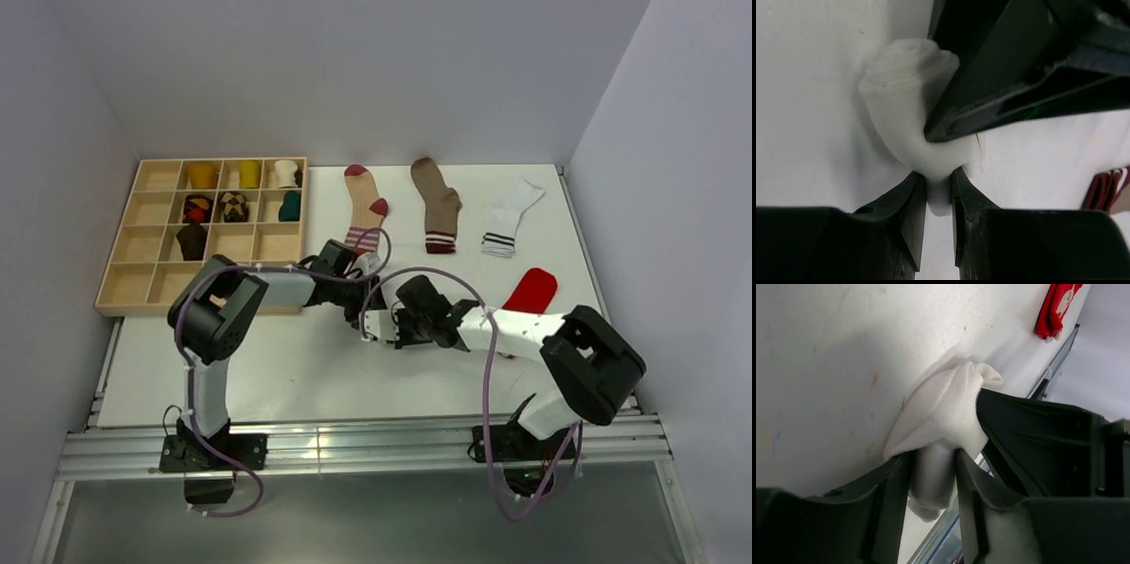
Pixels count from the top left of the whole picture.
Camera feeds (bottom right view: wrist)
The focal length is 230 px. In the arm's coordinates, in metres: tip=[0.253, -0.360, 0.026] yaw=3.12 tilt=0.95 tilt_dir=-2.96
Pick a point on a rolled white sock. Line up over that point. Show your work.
Rolled white sock: at (943, 403)
Where the gripper would land: (933, 452)
Offset right in the image: about 0.009 m
Offset up in the image: about 0.034 m
Image right, in the arm's axes = (cos(yaw), sin(yaw)) = (cos(3.12), sin(3.12)) = (-1.000, 0.022)
Image up, in the arm's axes = (-sin(yaw), cos(yaw)) = (-0.022, -1.000)
Move = offset right * image right + offset up * image up = 0.009 * (-1.000, 0.022) + 0.034 * (-0.022, -1.000) = (-0.010, -0.034) m
Target = tip + move = (0.253, -0.360) + (-0.010, -0.034) = (0.243, -0.394) m
Distance to move = sqrt((-0.010)^2 + (-0.034)^2) = 0.035 m
Lined up to begin with (within 0.02 m)? 0.035 >= 0.02, so no
